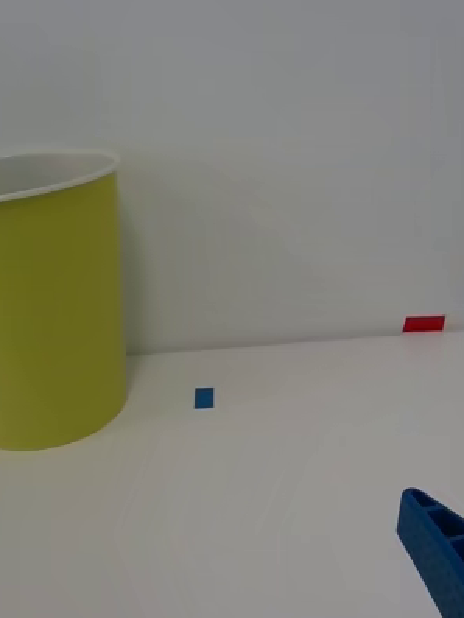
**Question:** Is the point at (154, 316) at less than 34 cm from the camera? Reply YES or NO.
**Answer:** NO

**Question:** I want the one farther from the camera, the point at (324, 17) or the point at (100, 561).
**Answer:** point at (324, 17)

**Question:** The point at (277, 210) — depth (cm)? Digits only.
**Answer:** 63.6

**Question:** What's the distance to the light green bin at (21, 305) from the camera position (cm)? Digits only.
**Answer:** 45.8

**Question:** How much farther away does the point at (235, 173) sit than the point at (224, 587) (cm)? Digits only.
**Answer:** 23.8

